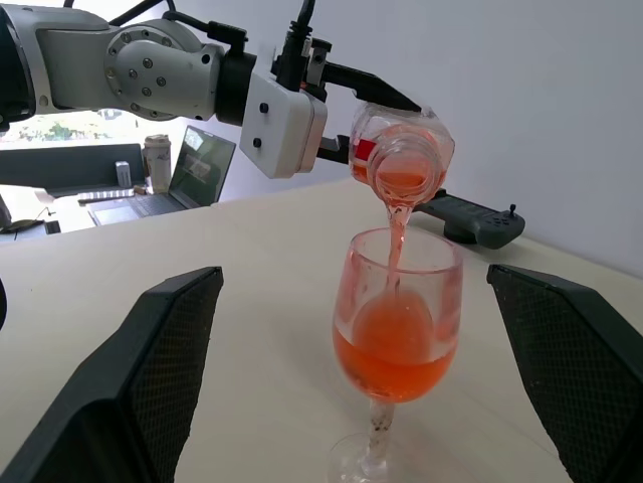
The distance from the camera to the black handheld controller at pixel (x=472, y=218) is 595 mm.
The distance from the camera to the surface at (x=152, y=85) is 248 mm.
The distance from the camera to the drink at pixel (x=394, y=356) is 193 mm.
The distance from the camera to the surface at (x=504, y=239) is 559 mm.
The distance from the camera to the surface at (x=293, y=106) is 206 mm.
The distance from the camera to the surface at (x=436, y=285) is 185 mm.
